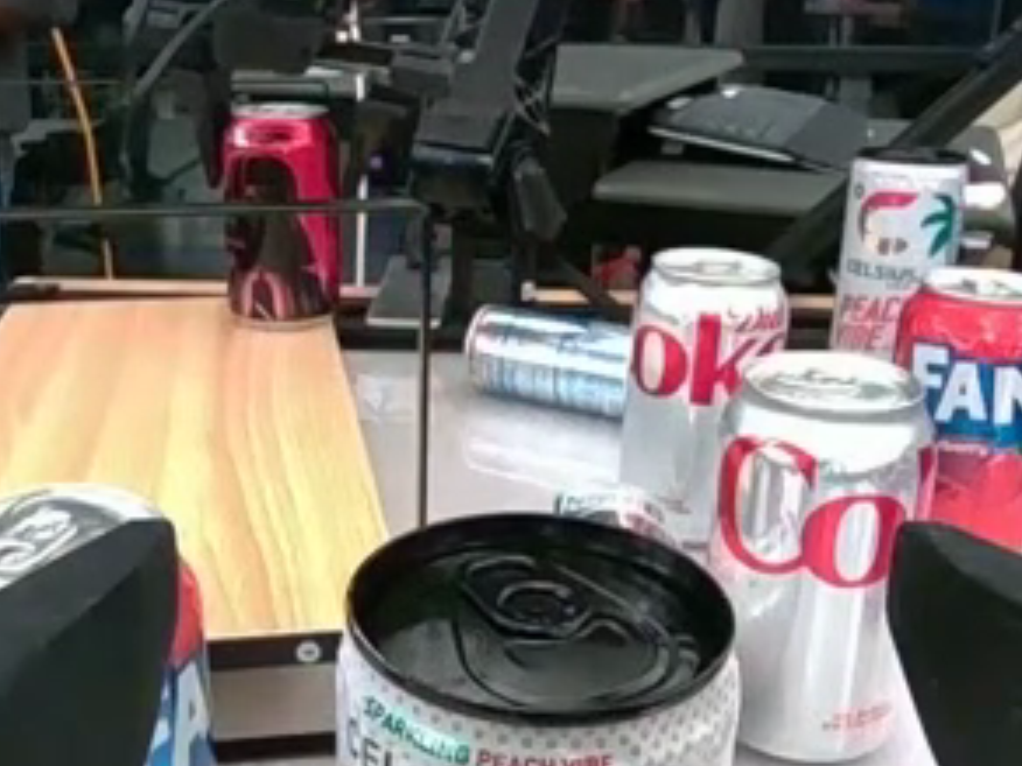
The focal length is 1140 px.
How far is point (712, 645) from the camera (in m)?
0.150
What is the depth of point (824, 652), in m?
0.336
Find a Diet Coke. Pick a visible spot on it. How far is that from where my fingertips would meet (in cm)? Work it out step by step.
Where the fingertips would meet: at (527, 568), depth ≈ 11.0 cm
Diet Coke: at (827, 442), depth ≈ 32.1 cm
Forward = object depth − fingertip depth = 32.1 − 11.0 = 21.1 cm
Right of the fingertips ≈ 10.5 cm
Down from the fingertips ≈ 0.1 cm
Distance = √(forward² + right² + down²) = √(21.1² + 10.5² + 0.1²) = 23.6 cm
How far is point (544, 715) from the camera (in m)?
0.135
